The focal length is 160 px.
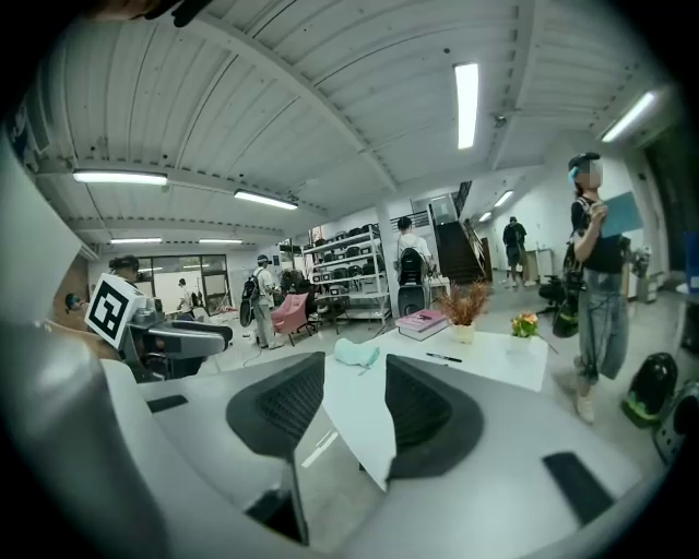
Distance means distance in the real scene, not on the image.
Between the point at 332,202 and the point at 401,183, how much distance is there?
1.613 metres

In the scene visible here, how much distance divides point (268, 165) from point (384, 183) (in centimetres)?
224.1

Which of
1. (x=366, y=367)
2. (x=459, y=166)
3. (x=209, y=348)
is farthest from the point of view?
(x=459, y=166)

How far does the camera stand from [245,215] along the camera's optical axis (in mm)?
3431

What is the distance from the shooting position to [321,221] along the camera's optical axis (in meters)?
4.272

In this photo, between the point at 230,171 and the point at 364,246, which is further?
the point at 364,246

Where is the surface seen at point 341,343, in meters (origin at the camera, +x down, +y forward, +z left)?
(0.284, 0.686, 0.048)

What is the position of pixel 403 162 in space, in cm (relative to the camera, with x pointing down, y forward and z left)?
(-196.7, 241.7, -86.9)

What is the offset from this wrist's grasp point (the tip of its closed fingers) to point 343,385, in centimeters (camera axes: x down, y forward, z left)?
(29.9, 37.5, 2.2)

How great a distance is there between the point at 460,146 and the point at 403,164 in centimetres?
115.5

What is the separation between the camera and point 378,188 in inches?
129.55

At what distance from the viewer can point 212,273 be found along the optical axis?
4311 mm

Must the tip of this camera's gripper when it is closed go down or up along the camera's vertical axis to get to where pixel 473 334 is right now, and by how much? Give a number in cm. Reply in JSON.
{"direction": "down", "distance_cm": 17.7}

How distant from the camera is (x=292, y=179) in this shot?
251.5cm

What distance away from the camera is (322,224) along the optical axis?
4381 mm

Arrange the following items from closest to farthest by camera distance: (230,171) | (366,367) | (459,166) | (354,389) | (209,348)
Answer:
(209,348), (354,389), (366,367), (230,171), (459,166)

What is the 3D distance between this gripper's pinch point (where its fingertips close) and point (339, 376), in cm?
52.7

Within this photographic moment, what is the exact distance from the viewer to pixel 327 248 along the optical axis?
390.9 centimetres

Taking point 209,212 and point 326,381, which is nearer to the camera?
point 326,381

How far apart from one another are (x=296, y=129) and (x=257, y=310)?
274.7 cm

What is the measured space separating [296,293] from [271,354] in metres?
1.458

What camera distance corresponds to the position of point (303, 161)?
2.096 m

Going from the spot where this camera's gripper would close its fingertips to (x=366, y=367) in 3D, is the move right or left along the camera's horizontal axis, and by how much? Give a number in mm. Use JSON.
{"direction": "right", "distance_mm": 60}

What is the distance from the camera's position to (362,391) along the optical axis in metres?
0.442

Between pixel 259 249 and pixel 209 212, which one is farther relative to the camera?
pixel 259 249

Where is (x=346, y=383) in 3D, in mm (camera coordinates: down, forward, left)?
(349, 490, 18)

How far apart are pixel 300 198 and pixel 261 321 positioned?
2.570 m
